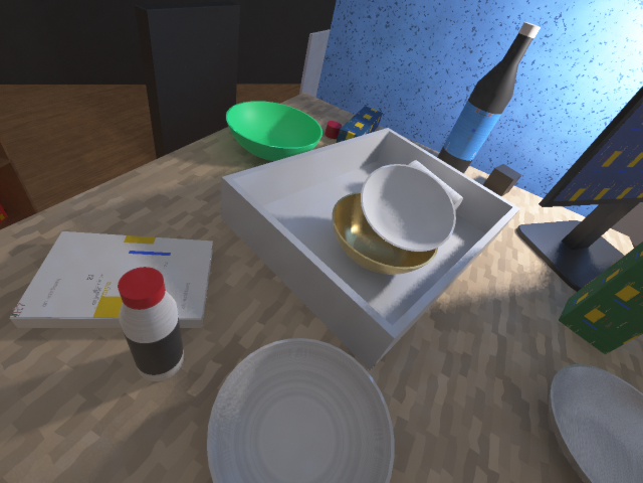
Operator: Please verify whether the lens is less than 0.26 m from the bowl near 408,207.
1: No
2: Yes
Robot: 1
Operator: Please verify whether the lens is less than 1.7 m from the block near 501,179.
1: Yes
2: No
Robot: 1
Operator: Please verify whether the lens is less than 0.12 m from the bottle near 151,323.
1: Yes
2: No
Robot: 2
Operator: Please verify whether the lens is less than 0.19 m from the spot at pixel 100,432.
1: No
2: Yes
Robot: 1
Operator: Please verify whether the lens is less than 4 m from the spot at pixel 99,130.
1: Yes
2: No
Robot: 1
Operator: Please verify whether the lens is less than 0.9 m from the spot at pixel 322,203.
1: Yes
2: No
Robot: 1
